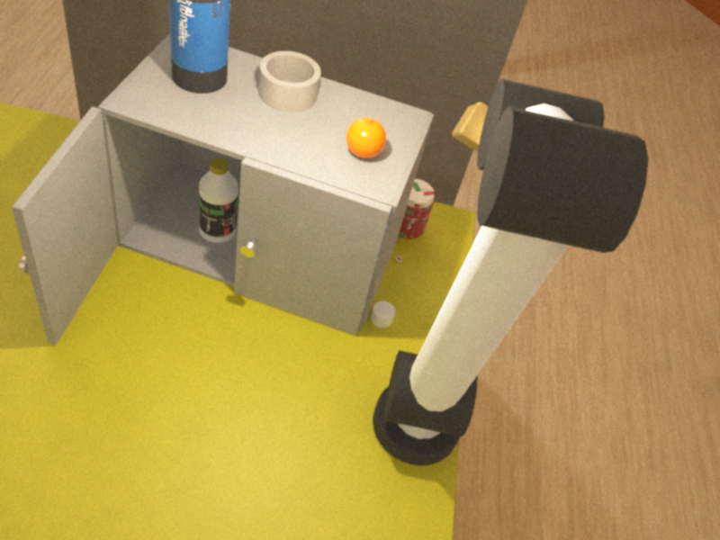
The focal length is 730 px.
What is the distance between the camera and the jar at <417, 211>? Use meters. Leave out the unit.
=> 1.39
Report the depth value at the bottle at <218, 202>. Use meters. Leave out the unit.
=> 1.28
Now find how far the bottle at <218, 202> is from the spot at <88, 238>. Use meters. Leave out the unit.
=> 0.22
Give me the depth of the cap at <382, 314>. Use meters. Leave out the unit.
=> 1.29
How far away does the spot at <437, 107> sit from the point where this was shot? Use meters. Leave out the unit.
=> 1.79
closest to cam between the spot at <269, 259> and the spot at <672, 418>?
=> spot at <269, 259>
please estimate depth for the spot at <0, 220>
Use meters. Leave out the unit.
=> 1.32
